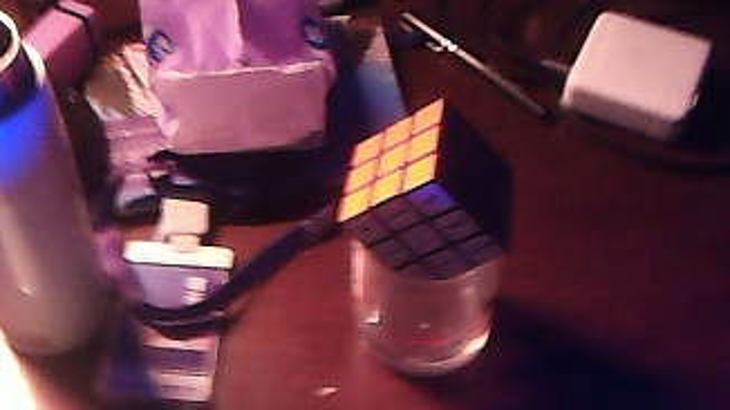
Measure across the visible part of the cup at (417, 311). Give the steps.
True size ≈ 7.1 cm
Edges: (355, 305), (490, 319)
Apparent size = sqrt((490 - 355)^2 + (319 - 305)^2) = 136 px
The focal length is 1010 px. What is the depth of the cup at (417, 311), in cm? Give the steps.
Distance = focal length * true size / apparent size = 1010 * 7.1 / 136 = 52.7 cm
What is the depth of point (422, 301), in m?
0.499
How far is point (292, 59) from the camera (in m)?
0.615
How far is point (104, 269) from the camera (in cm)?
56.6
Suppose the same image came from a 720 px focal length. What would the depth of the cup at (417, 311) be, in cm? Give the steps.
Distance = focal length * true size / apparent size = 720 * 7.1 / 136 = 37.6 cm
